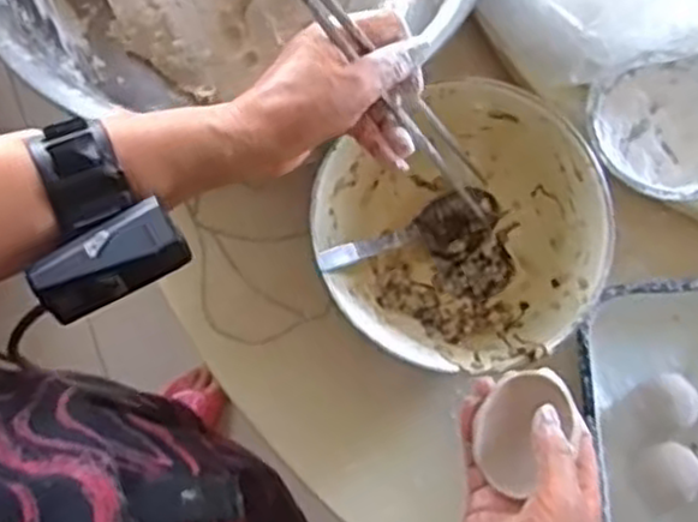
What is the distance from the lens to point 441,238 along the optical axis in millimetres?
635

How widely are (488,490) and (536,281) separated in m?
0.199

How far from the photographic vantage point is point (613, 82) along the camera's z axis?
23.95 inches

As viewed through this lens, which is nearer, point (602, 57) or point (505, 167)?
point (602, 57)

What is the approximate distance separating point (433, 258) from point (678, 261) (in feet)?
0.632

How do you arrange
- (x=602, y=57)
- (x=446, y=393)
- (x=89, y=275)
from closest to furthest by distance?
1. (x=89, y=275)
2. (x=602, y=57)
3. (x=446, y=393)

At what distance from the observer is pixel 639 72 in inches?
24.83

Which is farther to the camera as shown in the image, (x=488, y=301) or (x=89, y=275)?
(x=488, y=301)

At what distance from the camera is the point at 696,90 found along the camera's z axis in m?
0.615

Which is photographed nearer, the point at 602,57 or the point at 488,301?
the point at 602,57

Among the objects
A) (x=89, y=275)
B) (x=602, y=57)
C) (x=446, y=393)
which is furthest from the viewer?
(x=446, y=393)

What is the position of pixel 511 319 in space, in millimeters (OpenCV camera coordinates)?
(120, 42, 623)

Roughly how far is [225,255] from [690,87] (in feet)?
1.236

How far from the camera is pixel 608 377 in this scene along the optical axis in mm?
634

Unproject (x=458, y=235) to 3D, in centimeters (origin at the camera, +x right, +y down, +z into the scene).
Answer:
(8.2, -2.0, 62.9)

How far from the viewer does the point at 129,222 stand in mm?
408

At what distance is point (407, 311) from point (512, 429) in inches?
6.36

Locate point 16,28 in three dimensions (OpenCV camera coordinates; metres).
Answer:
(-0.225, -0.159, 0.575)

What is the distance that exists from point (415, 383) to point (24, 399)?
0.962 ft

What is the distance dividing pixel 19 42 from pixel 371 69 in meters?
0.264

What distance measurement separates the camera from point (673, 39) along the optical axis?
0.512 meters

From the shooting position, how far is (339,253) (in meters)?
0.576

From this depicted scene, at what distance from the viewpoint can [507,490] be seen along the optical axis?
48.5cm
